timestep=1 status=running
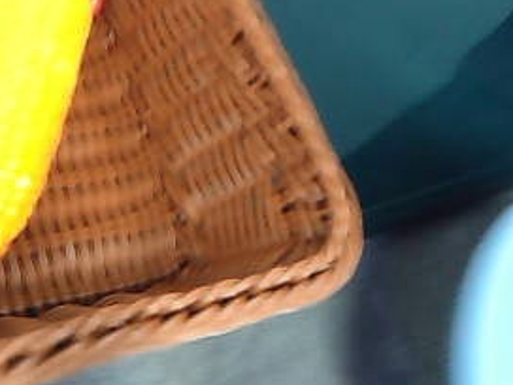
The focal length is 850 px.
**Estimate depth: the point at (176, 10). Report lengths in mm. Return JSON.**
{"result_mm": 336}

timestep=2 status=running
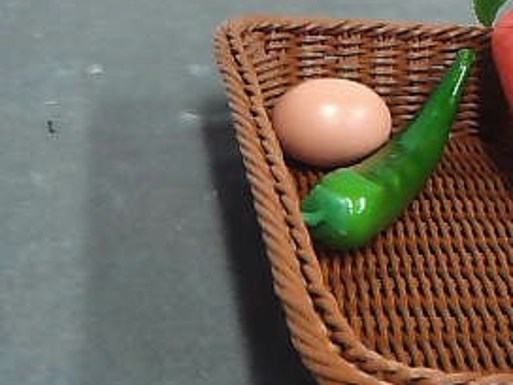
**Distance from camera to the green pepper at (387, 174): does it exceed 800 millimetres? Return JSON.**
{"result": false}

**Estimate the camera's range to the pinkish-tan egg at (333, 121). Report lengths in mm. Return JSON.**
{"result_mm": 411}

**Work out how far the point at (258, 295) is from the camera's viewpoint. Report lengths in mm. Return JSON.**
{"result_mm": 356}

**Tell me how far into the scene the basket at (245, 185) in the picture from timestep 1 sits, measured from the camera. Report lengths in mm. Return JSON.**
{"result_mm": 311}

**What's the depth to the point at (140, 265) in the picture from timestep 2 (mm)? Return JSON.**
{"result_mm": 367}

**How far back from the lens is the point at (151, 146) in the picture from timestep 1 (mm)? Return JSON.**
{"result_mm": 336}

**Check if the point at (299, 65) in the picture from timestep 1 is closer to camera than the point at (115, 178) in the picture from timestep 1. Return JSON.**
{"result": false}

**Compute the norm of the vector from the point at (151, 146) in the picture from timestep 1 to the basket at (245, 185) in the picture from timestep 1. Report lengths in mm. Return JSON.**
{"result_mm": 48}

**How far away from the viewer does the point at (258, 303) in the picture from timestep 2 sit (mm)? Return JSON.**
{"result_mm": 352}

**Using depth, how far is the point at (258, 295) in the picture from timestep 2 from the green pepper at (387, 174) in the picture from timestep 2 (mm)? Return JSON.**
{"result_mm": 76}

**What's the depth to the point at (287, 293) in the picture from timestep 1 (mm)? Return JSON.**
{"result_mm": 266}

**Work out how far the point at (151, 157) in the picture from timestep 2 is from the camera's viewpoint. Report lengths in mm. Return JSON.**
{"result_mm": 452}

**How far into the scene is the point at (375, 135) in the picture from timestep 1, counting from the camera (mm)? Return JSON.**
{"result_mm": 405}

